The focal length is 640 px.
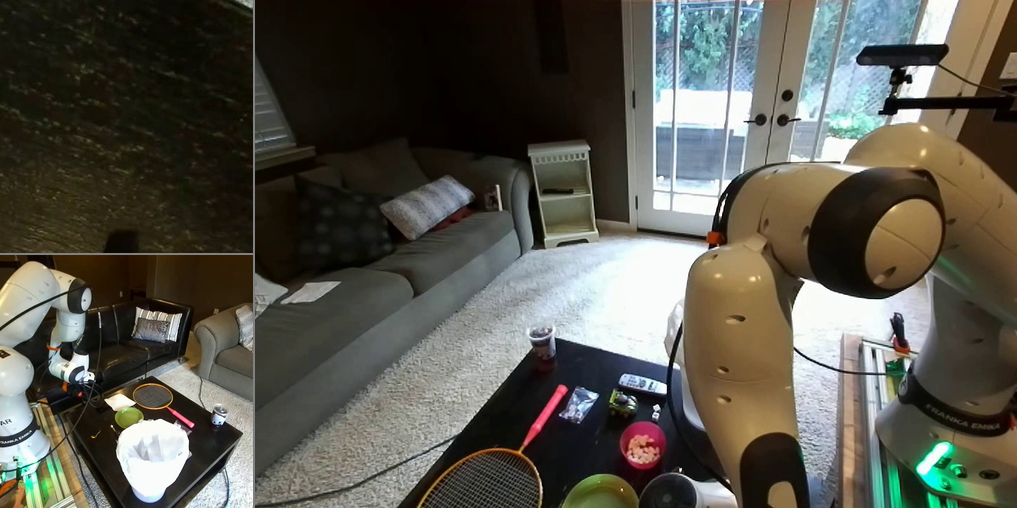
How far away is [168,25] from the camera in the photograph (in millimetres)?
292

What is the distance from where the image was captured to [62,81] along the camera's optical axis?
0.291 m

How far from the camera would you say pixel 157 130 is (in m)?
0.300

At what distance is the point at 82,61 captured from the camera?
0.290m

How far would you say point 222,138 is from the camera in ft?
0.999

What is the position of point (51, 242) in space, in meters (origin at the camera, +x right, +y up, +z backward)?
(-0.035, -0.055, -0.304)

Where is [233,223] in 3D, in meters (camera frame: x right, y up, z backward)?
(0.054, -0.049, -0.313)

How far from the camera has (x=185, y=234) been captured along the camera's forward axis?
31.1cm

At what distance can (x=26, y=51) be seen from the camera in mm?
286

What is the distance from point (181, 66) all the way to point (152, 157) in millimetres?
45

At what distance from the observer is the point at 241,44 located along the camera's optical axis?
0.978ft

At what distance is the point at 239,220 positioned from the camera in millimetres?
313

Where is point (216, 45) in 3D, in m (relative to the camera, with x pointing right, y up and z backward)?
(0.042, 0.037, -0.297)
